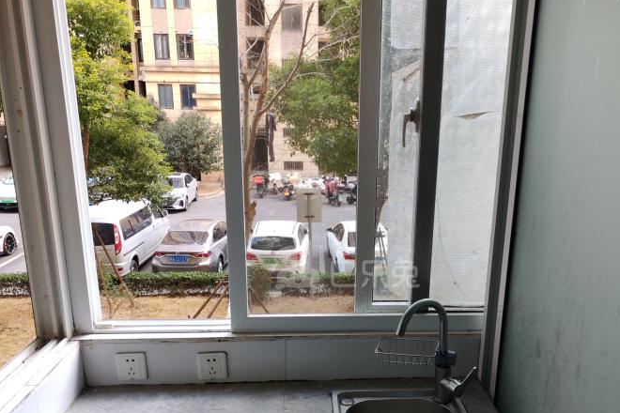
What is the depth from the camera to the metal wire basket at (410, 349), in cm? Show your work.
Edge pixels: (375, 348), (436, 353)
True span across the line of sight: about 18.3 cm
Span in pixels = sqrt((436 - 375)^2 + (353 - 348)^2) = 61 px
Focal length: about 590 px
Depth = focal length * true span / span in pixels = 590 * 18.3 / 61 = 177.0 cm
